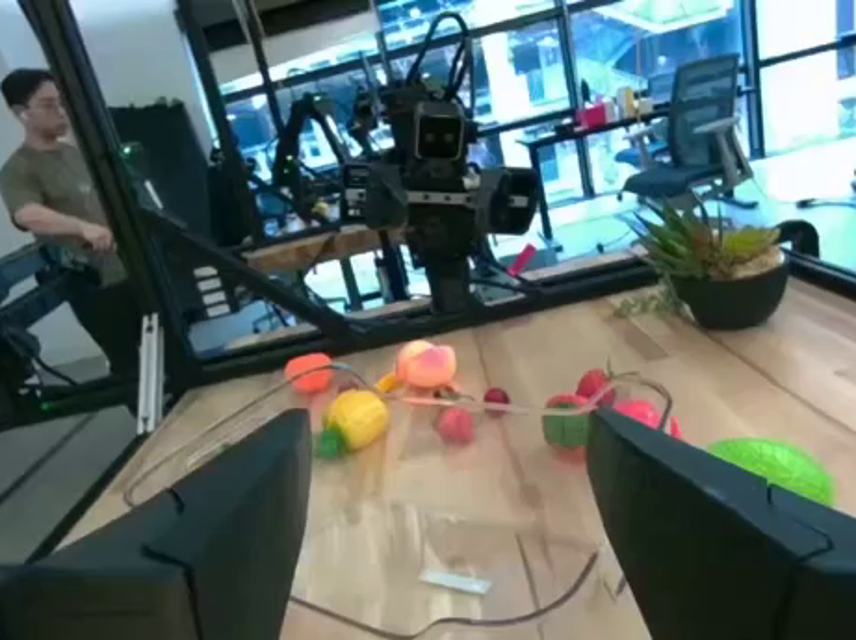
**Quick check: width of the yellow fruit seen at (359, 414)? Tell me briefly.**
Somewhere near 0.049 m.

